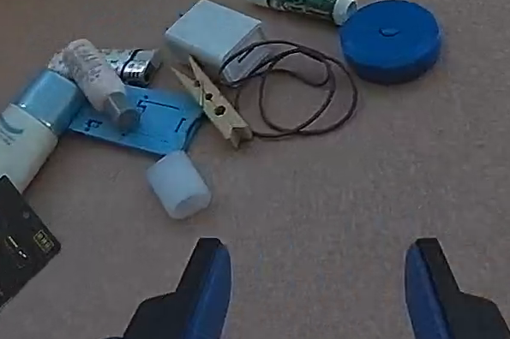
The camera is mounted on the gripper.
**Question:** With only leftward moves allowed in the camera's view, which of the round blue tape measure or the wooden clothespin should be moved to close the gap between them?
**Answer:** the round blue tape measure

**Question:** Would the wooden clothespin have to shift left in the image to move horizontally toward the light blue cap at (53, 100)?
**Answer:** yes

**Question:** Project the centers of the light blue cap at (53, 100) and the round blue tape measure onto the image's horizontal axis. Which end of the resulting interval, left or right, comes from the round blue tape measure?
**Answer:** right

